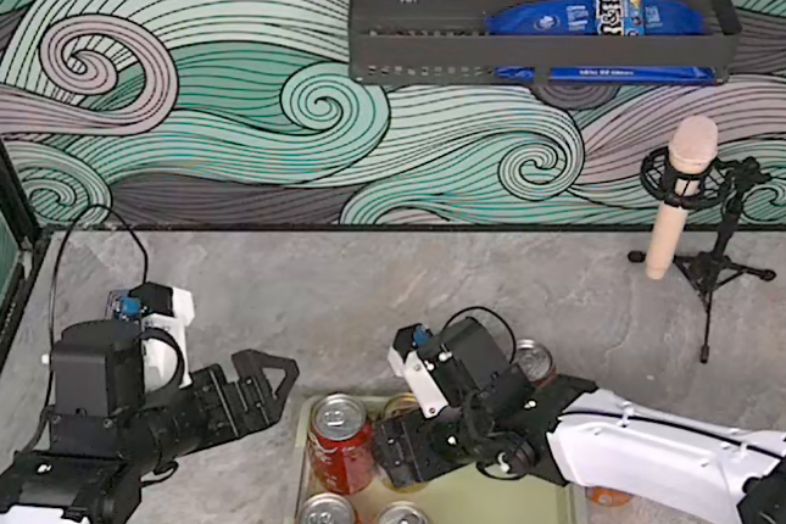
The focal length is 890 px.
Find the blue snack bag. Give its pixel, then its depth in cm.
(669, 16), 93.9 cm
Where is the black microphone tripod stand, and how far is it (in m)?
(712, 198), 0.949 m
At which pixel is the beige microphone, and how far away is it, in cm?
(696, 140), 91.7 cm
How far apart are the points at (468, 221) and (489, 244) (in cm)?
7.4
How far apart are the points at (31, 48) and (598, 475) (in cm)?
84.5
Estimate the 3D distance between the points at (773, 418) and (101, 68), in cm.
91.0
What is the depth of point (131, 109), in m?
1.130
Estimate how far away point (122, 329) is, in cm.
65.6
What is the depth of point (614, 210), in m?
1.260
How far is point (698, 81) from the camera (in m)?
0.914
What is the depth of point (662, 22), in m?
0.933
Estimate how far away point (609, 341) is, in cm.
111.6
